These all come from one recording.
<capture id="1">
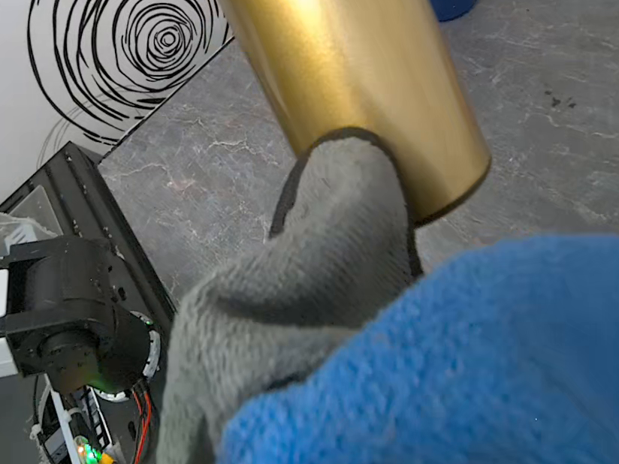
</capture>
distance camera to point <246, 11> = 15.1 centimetres
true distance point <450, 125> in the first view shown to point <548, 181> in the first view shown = 28.3 centimetres
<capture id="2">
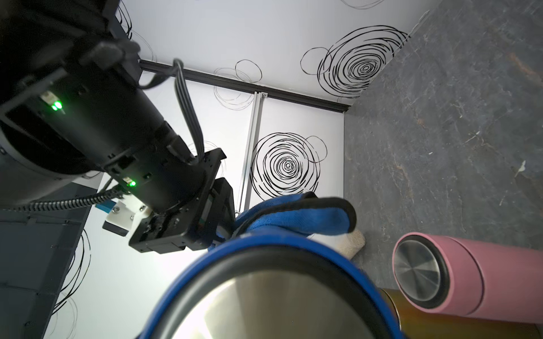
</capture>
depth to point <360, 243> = 58.9 centimetres
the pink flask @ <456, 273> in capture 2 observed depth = 15.3 centimetres
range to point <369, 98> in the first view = 15.2 centimetres
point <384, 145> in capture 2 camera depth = 57.7 centimetres
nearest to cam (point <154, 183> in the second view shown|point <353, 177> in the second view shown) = Point <154, 183> in the second view shown
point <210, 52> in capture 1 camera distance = 68.3 centimetres
